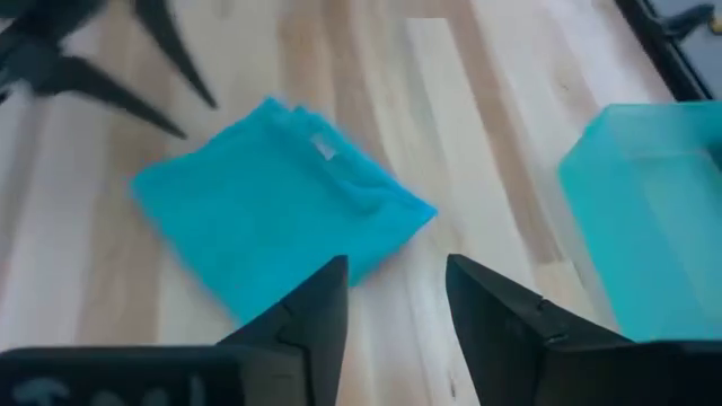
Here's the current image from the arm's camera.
Q: is the small white tag left of the jaws
A: Yes
Q: Give me the depth of the small white tag.
A: 29.0cm.
Q: What distance is the teal towel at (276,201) from the robot's fingertips?
A: The gap is 17.6cm.
